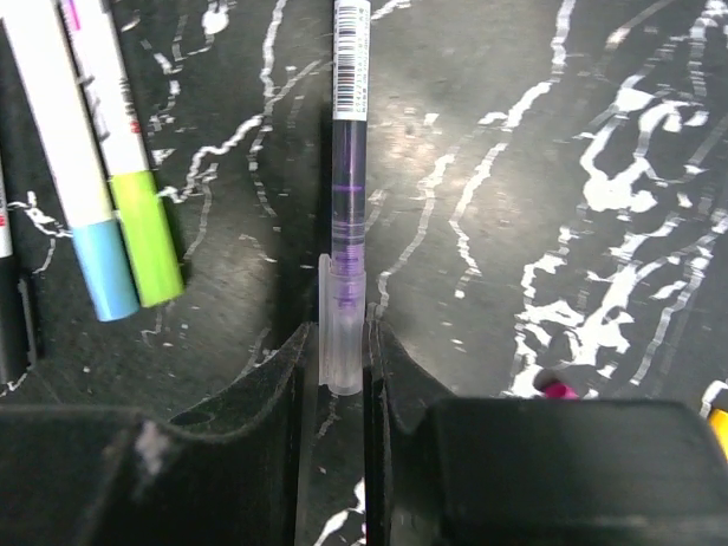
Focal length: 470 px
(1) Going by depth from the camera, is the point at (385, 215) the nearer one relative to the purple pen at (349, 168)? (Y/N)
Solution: N
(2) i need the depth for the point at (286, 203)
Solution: approximately 14.9 cm
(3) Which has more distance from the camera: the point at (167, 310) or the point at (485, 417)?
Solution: the point at (167, 310)
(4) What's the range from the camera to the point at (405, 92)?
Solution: approximately 14.3 cm
